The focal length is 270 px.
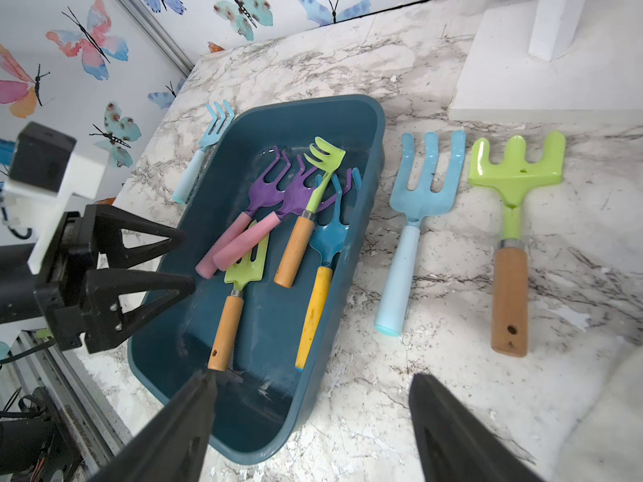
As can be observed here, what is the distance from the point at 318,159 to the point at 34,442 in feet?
1.83

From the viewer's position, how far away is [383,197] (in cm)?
32.7

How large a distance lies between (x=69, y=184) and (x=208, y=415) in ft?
0.54

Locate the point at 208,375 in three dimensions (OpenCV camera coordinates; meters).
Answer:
(-0.040, 0.044, 0.092)

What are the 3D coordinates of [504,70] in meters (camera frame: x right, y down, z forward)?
(0.198, -0.174, 0.307)

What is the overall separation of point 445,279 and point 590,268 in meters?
0.10

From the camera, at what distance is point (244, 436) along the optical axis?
23.5cm

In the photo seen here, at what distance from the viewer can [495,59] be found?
31.6 cm

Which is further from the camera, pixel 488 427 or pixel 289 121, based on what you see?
pixel 289 121

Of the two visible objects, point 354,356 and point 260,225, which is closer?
point 354,356

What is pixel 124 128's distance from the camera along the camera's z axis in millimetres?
650

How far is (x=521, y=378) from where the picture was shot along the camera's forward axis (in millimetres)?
220

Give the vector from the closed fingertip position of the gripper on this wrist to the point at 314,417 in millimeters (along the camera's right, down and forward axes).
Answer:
(-2, 111, 171)

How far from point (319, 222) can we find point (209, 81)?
0.51 metres

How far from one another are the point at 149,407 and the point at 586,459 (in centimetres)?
44.1

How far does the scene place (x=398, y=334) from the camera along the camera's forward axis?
9.84 inches

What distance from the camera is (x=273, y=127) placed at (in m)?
0.39

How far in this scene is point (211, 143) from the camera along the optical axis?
506 millimetres

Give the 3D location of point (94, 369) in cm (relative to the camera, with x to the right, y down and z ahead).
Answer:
(-37.6, 19.8, 42.2)

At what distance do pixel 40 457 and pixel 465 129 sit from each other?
701mm

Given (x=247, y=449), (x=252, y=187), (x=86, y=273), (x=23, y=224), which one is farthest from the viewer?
(x=252, y=187)

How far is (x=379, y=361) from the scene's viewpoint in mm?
262

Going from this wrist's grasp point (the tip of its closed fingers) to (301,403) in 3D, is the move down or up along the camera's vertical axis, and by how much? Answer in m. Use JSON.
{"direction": "down", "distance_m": 0.064}

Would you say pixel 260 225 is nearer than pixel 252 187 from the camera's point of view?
Yes

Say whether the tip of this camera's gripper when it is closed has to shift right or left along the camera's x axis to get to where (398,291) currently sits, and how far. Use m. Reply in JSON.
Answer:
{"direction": "right", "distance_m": 0.077}

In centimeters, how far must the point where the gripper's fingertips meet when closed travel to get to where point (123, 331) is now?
18.6

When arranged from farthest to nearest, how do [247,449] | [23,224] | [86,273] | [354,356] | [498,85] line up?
[498,85], [354,356], [247,449], [86,273], [23,224]
